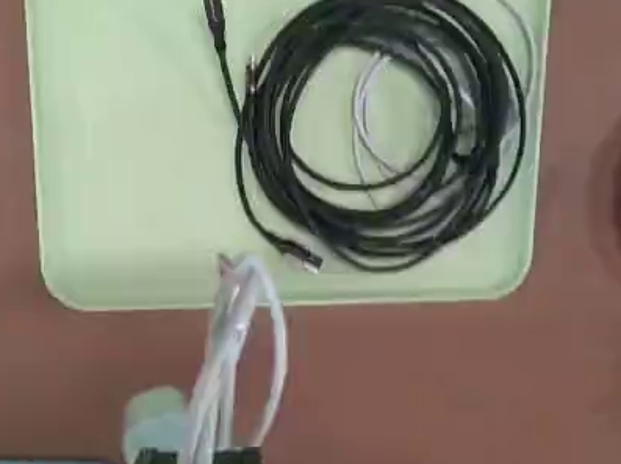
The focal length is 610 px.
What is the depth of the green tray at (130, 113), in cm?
45.6
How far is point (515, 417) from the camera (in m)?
0.511
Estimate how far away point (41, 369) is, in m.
0.459
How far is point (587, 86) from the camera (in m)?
0.470
